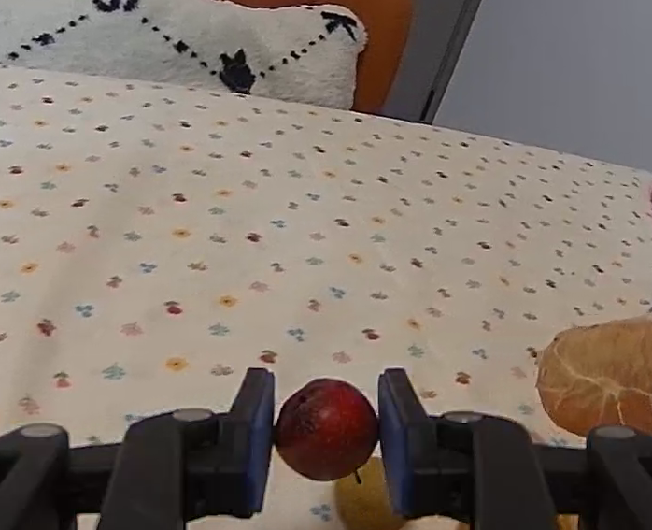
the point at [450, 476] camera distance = 4.0 in.
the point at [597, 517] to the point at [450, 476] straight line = 0.9 in.
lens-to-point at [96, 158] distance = 14.1 in.
